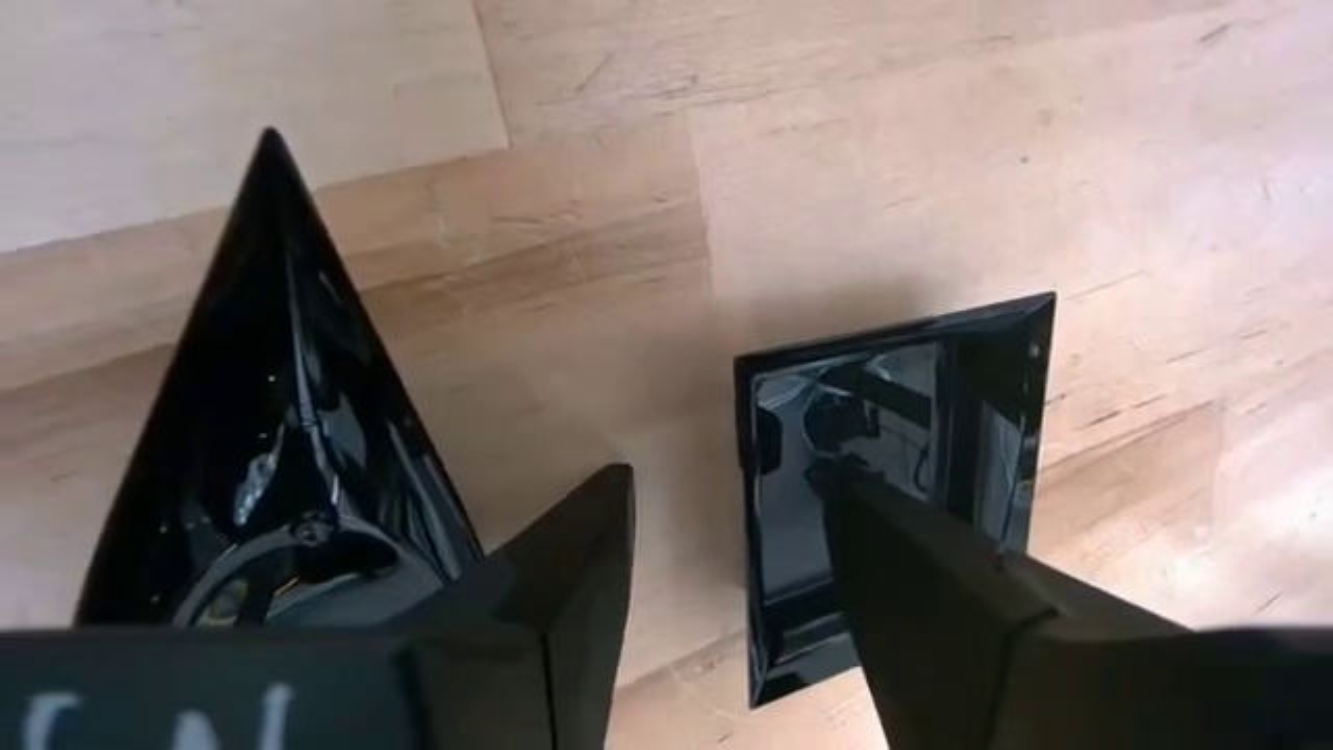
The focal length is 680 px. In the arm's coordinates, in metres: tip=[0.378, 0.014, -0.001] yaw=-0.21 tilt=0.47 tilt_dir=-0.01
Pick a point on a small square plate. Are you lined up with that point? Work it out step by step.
Small square plate: pixel (909, 398)
Spot straight below the gripper: (734, 499)
Error right in the picture ~ 0.024 m
Error up in the picture ~ 0.016 m
Picture right, in the arm's axes = (cos(yaw), sin(yaw)) = (cos(-0.21), sin(-0.21)) = (0.978, -0.208)
Picture up, in the arm's axes = (-sin(yaw), cos(yaw)) = (0.208, 0.978)
Move = error right * picture right + error up * picture up = 0.024 * (0.978, -0.208) + 0.016 * (0.208, 0.978) = (0.027, 0.011) m
Goal = tip + move = (0.378, 0.014) + (0.027, 0.011) = (0.405, 0.025) m
Length of the move = sqrt(0.027**2 + 0.011**2) = 0.029 m
Lined up (within 0.02 m)? 0.029 >= 0.02, so no
